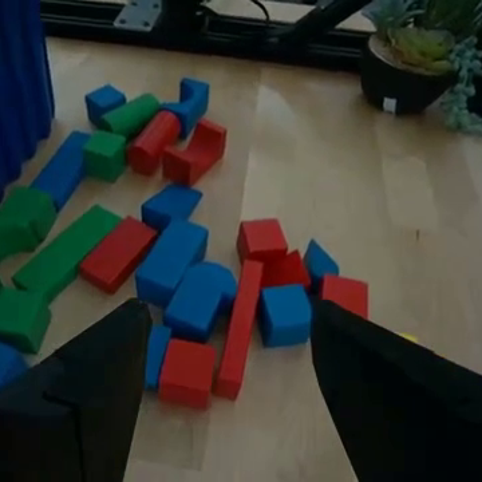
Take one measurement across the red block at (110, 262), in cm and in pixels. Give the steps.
Physical span: about 6.2 cm
Endpoints: (92, 284), (144, 224)
Span in the image = sqrt((144 - 92)^2 + (284 - 224)^2) = 79 px
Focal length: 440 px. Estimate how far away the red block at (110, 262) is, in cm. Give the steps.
Depth = focal length * physical span / span in the image = 440 * 6.2 / 79 = 34.5 cm
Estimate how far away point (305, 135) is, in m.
0.449
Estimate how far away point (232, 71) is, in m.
0.522
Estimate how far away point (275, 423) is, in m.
0.264
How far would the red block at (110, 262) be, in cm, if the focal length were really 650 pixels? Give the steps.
Depth = focal length * physical span / span in the image = 650 * 6.2 / 79 = 51.0 cm
